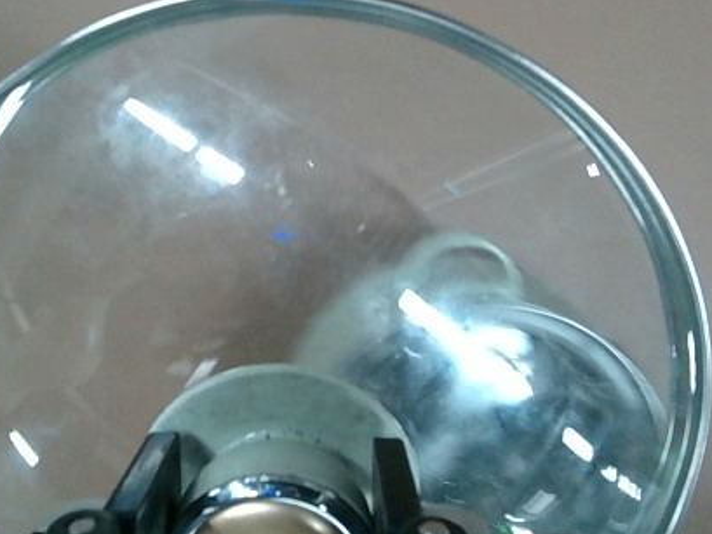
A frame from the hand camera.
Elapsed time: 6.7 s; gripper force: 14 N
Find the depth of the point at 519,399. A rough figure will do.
25 cm

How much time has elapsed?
6.7 s

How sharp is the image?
Somewhat soft and blurry

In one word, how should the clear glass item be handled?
Gently

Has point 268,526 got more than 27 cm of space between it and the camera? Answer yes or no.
no

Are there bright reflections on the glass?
Yes, several bright white reflections show on the glass.

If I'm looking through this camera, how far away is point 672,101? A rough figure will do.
50 cm

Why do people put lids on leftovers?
Lids help keep leftovers fresh and stop them from drying out.

